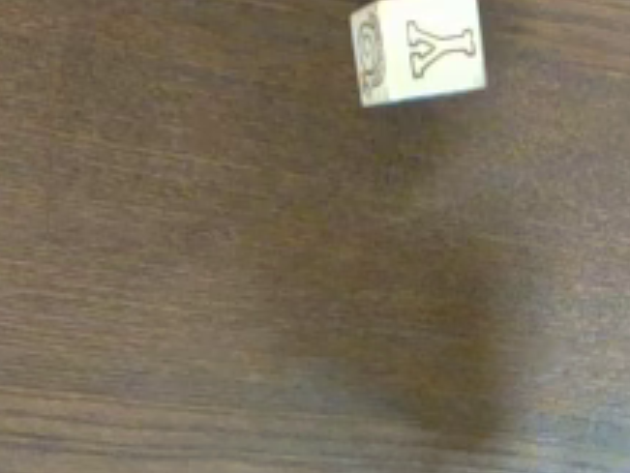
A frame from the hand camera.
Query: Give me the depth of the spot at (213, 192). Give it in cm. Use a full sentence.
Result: The distance between the lens and the spot at (213, 192) is 30.6 centimeters.
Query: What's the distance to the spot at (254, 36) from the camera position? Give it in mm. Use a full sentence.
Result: From where the picture was taken, the spot at (254, 36) is about 306 millimeters away.
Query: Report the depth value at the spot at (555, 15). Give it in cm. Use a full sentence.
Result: The camera sees the spot at (555, 15) at a depth of 33.0 centimeters.
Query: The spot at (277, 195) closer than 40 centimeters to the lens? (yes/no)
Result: yes
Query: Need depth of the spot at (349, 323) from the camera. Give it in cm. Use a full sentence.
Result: The depth of the spot at (349, 323) is 32.0 centimeters.
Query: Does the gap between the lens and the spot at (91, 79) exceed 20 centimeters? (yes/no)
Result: yes
